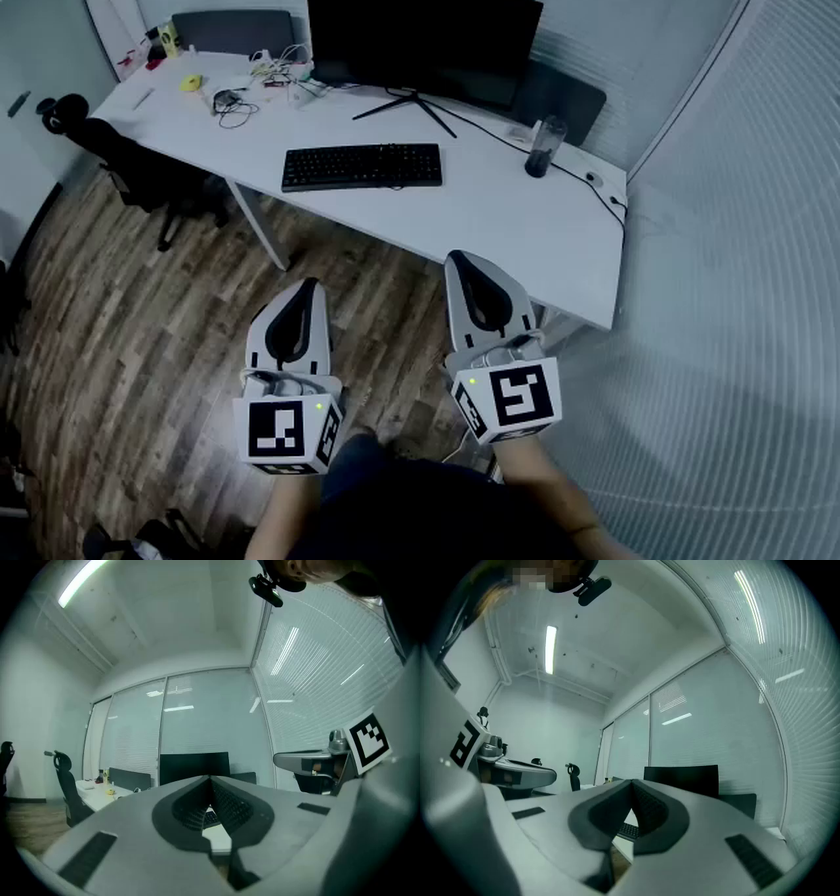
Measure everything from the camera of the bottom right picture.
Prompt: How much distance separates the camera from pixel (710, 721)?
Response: 2.4 feet

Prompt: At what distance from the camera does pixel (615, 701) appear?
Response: 9.7 feet

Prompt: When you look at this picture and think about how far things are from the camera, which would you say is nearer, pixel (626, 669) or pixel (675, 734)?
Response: Pixel (675, 734)

